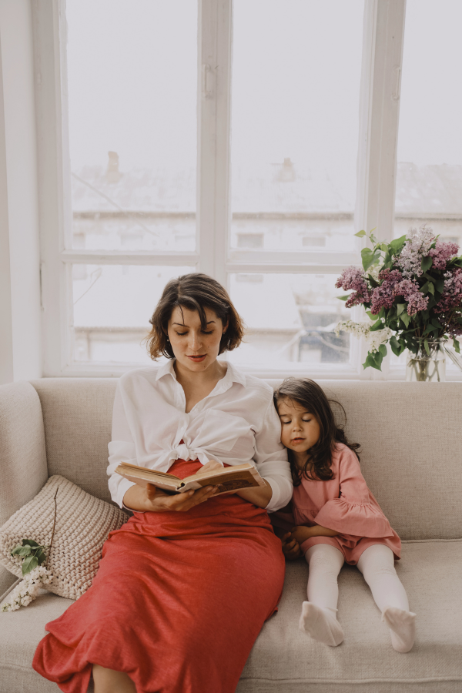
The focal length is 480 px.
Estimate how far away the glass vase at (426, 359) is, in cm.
182.2
